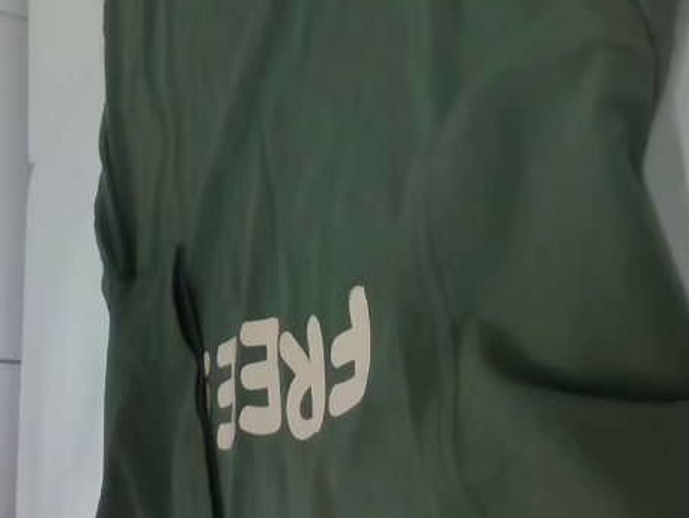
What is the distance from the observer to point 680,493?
219mm

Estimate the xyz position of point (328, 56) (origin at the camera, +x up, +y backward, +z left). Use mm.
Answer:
(86, -393, 7)

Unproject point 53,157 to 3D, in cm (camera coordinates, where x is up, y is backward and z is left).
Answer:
(9.6, -85.1, 27.4)

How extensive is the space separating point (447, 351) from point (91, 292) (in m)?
0.472

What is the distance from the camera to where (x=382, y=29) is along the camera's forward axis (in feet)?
1.163

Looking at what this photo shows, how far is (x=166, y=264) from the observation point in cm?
53.9

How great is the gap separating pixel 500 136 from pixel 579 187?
0.035 m

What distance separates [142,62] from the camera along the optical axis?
60.8 centimetres

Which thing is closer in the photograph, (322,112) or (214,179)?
(322,112)

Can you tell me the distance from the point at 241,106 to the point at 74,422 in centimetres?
37.2

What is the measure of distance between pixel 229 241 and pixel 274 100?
3.12 inches

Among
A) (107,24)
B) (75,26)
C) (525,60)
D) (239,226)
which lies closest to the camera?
(525,60)

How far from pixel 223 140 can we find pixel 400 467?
224 millimetres

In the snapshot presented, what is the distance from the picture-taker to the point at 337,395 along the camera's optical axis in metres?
0.364

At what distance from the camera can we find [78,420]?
2.344 ft

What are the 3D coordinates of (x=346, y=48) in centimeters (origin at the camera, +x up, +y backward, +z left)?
(8.6, -37.9, -0.1)

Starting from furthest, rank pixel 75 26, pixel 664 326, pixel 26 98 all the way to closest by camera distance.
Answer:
pixel 26 98 > pixel 75 26 > pixel 664 326

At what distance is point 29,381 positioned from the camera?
0.886 meters

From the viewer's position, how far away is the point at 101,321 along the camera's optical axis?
0.676 m

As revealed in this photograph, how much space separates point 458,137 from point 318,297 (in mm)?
112

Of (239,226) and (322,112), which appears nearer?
(322,112)

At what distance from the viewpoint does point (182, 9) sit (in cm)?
54.9
